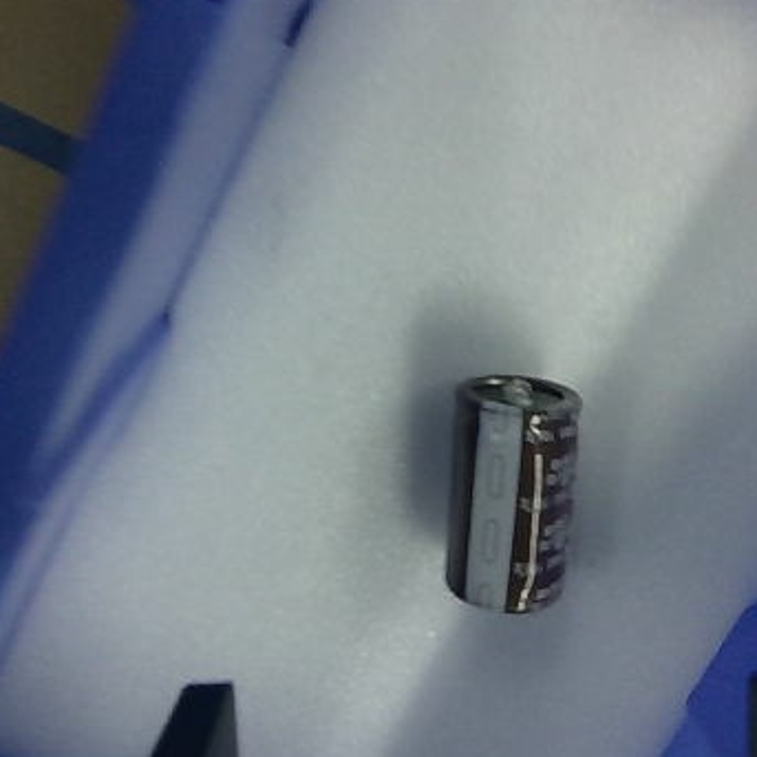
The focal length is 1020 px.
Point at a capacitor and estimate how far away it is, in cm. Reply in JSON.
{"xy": [517, 424], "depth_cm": 24.9}
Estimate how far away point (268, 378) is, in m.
0.266
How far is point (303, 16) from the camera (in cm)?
24.3
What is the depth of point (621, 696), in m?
0.298
